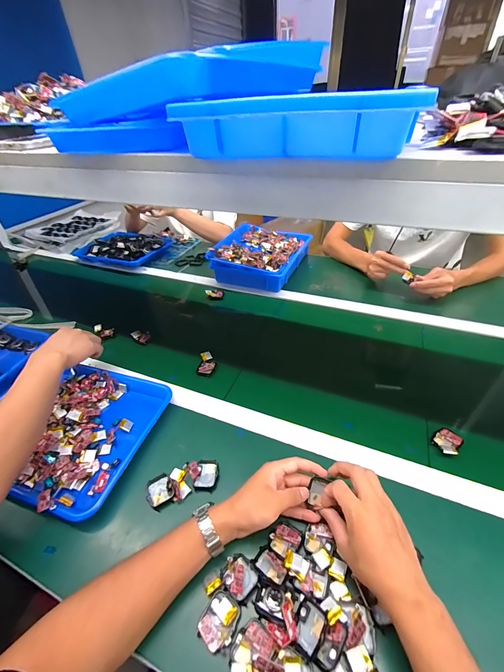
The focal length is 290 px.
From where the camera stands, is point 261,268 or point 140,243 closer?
point 261,268

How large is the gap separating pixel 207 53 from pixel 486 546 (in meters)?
0.647

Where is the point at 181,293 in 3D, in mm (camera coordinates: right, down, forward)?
(-303, -184, 1252)

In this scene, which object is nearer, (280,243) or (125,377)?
(125,377)

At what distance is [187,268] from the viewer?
104.2 centimetres

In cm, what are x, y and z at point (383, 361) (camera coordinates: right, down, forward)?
(53.2, 10.5, 117.7)

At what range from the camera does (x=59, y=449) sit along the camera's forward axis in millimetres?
481

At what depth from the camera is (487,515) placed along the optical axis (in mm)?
393

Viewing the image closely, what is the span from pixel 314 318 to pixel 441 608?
690mm

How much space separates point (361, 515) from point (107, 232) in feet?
4.395

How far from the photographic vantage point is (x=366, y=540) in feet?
1.028

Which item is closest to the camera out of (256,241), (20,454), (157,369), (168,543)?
(168,543)

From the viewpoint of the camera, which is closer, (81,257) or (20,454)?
(20,454)

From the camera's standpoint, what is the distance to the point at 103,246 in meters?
1.075

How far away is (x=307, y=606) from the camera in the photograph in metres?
0.330

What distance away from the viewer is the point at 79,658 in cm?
27.9

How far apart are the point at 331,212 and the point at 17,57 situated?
4.995 feet

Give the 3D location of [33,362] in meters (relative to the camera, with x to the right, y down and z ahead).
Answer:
(-0.344, 0.042, 0.459)

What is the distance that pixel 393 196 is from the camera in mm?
268

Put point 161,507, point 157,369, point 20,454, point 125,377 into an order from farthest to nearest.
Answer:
point 157,369 > point 125,377 > point 161,507 > point 20,454

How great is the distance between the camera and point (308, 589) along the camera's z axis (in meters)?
0.345

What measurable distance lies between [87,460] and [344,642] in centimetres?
41.5

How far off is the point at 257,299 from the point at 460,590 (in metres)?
0.733
